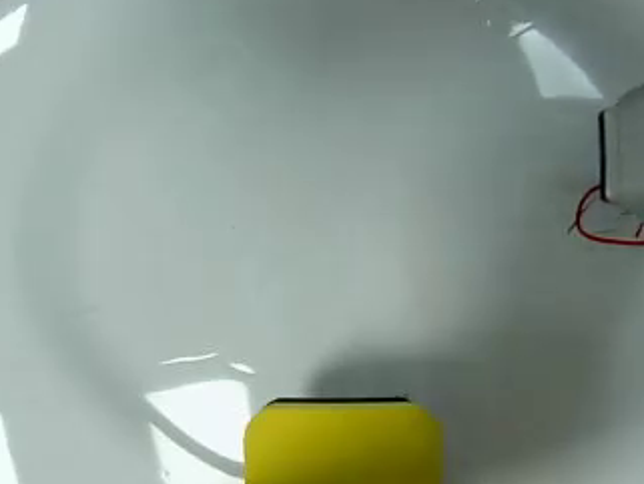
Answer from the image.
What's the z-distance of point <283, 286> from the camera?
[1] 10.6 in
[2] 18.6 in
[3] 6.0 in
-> [3] 6.0 in
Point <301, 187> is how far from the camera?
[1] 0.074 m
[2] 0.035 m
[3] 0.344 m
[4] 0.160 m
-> [4] 0.160 m
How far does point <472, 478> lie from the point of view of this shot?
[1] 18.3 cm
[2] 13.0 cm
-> [2] 13.0 cm
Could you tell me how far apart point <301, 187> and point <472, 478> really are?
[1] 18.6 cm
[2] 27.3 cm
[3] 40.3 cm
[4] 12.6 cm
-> [4] 12.6 cm
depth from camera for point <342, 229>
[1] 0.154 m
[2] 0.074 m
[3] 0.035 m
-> [1] 0.154 m
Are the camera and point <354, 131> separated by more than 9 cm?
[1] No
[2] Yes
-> [2] Yes
